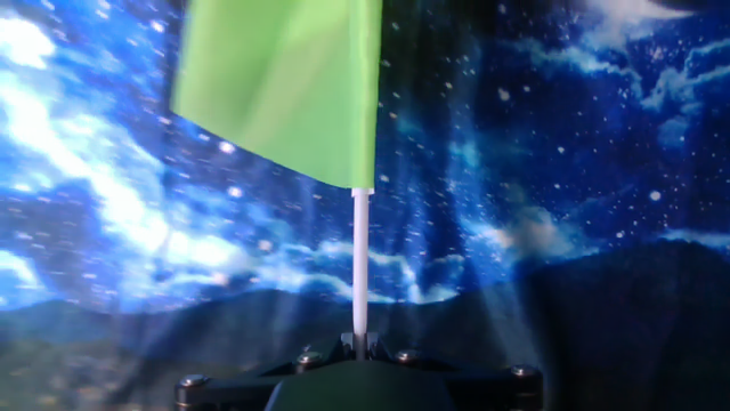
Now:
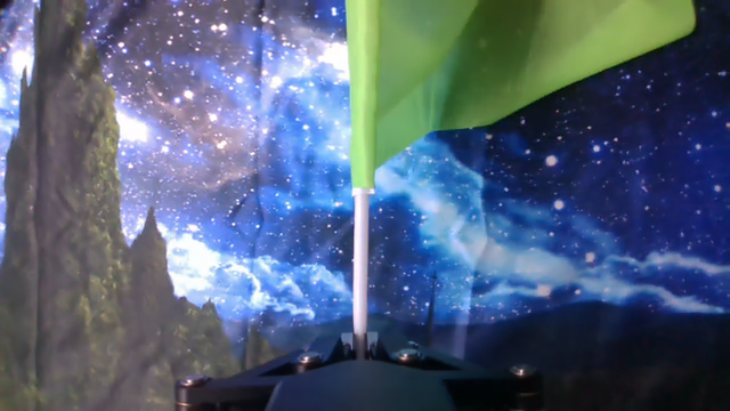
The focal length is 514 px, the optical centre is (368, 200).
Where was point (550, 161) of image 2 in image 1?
[227, 150]
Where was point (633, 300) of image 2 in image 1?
[308, 290]
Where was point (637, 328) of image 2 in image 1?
[312, 318]
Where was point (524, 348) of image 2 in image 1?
[207, 338]
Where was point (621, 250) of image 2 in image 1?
[295, 240]
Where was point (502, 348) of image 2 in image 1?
[186, 338]
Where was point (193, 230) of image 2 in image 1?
out of view
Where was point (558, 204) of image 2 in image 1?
[236, 194]
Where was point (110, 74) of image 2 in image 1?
out of view
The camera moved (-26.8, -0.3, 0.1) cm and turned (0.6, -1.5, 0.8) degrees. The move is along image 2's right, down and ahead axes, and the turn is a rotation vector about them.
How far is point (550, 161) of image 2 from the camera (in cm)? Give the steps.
In image 1: (227, 150)
Lens distortion: small
Without the rotation = (227, 150) rotated by (-0.6, 1.5, -0.8) degrees = (241, 158)
Shift in x = 241 - 550 = -309 px
Pixels from centre = 241 - 368 = -127 px
Depth = (focal length * move right - pixels from centre * move ahead) / shift = (514 * (-26.8) - (-127) * 0.1) / (-309) = (-13775.2 - (-12.7)) / (-309) = -13762.5 / (-309) = 44.5 cm
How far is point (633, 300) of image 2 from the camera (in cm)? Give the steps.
In image 1: (308, 290)
Lens distortion: small
Without the rotation = (308, 290) rotated by (-0.6, 1.5, -0.8) degrees = (323, 296)
Shift in x = 323 - 633 = -310 px
Pixels from centre = 323 - 368 = -45 px
Depth = (focal length * move right - pixels from centre * move ahead) / shift = (514 * (-26.8) - (-45) * 0.1) / (-310) = (-13775.2 - (-4.5)) / (-310) = -13770.7 / (-310) = 44.4 cm
